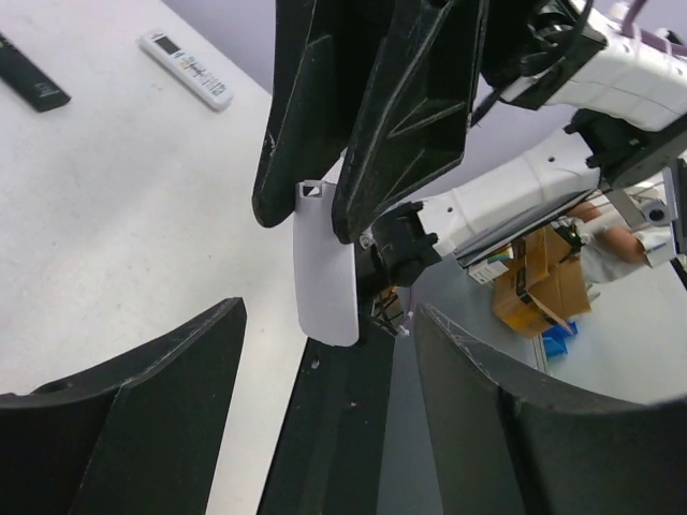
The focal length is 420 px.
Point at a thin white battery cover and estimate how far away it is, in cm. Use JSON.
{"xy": [325, 268], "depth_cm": 14.7}
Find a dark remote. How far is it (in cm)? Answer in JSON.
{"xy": [27, 75], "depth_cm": 41.5}
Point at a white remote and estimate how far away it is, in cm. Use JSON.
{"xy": [185, 70], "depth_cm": 56.7}
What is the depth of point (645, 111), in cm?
36.5
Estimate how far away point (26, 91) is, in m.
0.41
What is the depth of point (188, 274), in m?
0.44
